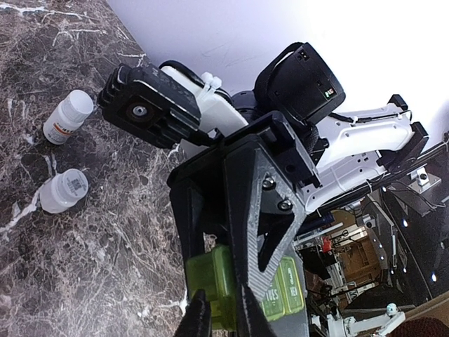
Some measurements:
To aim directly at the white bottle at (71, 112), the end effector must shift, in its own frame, up.
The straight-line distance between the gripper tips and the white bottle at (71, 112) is 200 millimeters.
